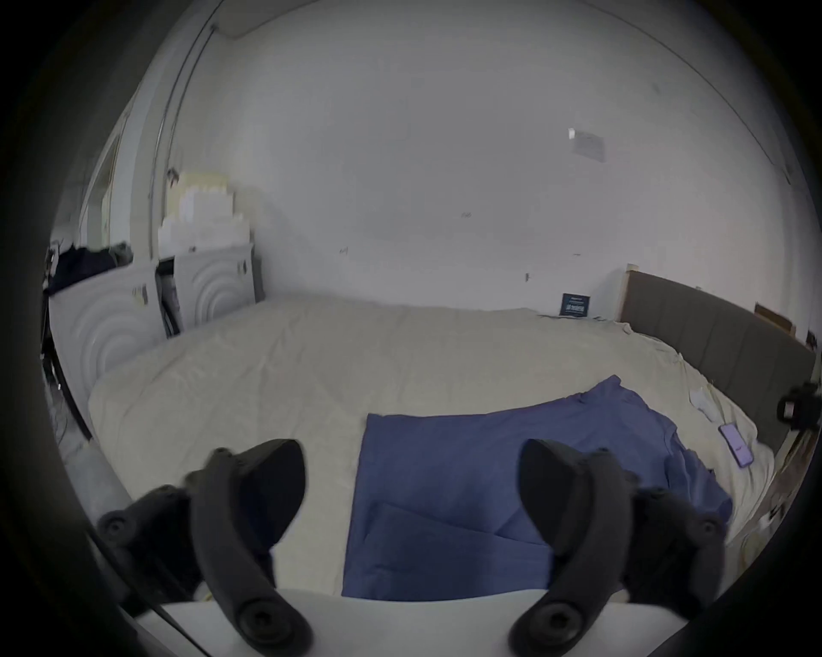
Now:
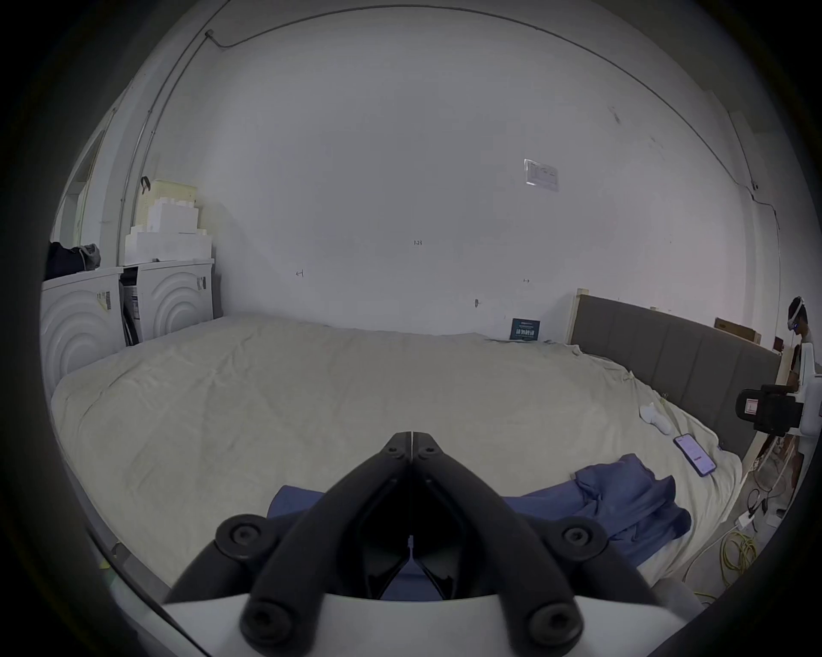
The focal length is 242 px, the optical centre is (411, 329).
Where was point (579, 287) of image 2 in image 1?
[628, 263]
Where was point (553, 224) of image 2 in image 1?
[601, 197]
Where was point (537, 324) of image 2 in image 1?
[587, 299]
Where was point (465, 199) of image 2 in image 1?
[511, 170]
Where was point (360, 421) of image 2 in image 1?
[426, 405]
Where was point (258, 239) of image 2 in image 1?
[297, 220]
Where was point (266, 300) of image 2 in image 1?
[309, 280]
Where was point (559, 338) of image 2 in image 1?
[609, 314]
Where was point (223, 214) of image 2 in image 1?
[258, 198]
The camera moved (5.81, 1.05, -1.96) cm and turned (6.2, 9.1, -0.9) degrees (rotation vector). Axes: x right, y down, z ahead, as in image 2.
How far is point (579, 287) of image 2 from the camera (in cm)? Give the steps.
In image 1: (628, 263)
Lens distortion: too large to triangulate
Depth ≈ 120.4 cm
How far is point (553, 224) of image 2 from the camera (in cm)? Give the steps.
In image 1: (601, 197)
Lens distortion: too large to triangulate
Depth ≈ 113.3 cm
